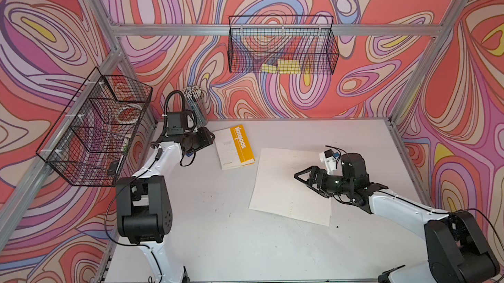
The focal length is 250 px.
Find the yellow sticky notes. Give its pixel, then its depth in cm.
(281, 66), 83.7 cm
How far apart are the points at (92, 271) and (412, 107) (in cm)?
138.7
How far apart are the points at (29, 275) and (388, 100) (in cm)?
139.6
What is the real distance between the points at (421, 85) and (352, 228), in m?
0.67
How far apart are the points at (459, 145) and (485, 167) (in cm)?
12.5
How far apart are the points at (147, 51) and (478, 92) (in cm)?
115.0
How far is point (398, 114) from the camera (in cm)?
122.0
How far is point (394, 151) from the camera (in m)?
1.12
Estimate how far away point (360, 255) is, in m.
0.83
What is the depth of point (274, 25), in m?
0.90
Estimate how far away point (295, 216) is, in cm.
91.2
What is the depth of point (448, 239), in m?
0.45
